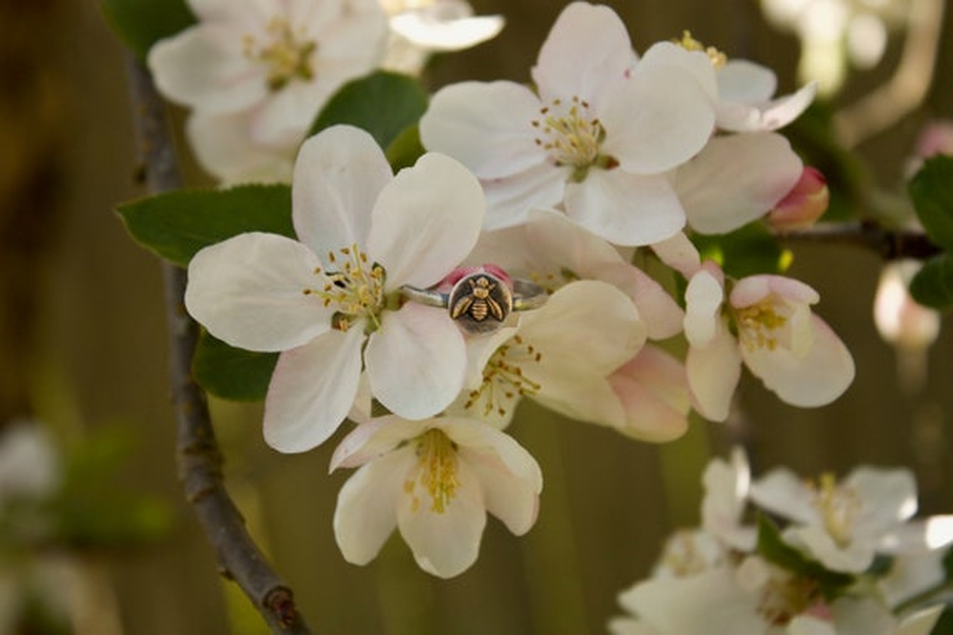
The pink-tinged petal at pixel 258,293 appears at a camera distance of 27 centimeters.
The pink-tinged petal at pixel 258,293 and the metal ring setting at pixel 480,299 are 3 centimeters apart.
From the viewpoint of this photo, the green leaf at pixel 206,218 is 28 centimeters away.
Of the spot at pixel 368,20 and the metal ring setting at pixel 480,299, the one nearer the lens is the metal ring setting at pixel 480,299.
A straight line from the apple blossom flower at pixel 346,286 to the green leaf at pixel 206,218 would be 3 centimeters long.
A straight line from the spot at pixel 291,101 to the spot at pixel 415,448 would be 9 centimeters long.
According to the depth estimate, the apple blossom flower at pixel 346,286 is 27 centimeters from the camera.
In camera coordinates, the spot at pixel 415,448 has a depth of 27 centimeters.
